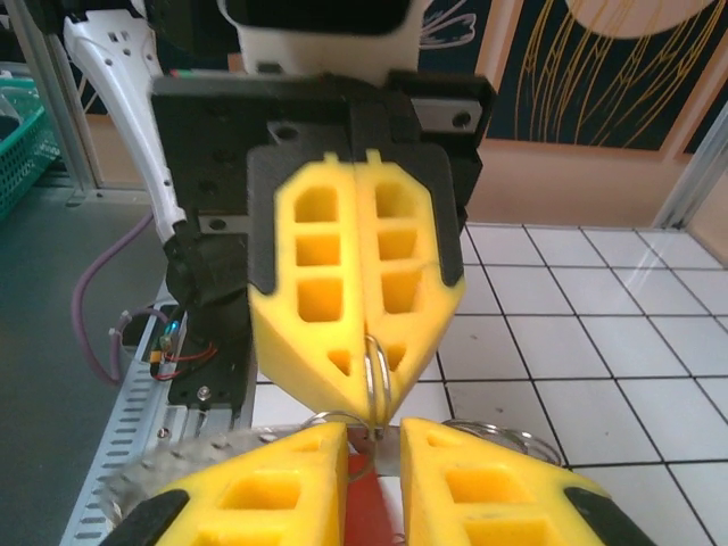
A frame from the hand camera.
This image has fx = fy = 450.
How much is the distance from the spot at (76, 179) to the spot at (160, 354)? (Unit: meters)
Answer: 0.388 m
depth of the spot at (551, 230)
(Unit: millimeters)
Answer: 735 mm
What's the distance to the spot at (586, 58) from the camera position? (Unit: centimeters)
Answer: 64.7 cm
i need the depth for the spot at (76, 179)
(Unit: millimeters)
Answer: 677 mm
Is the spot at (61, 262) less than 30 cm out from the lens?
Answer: No
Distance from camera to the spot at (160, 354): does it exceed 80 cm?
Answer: No
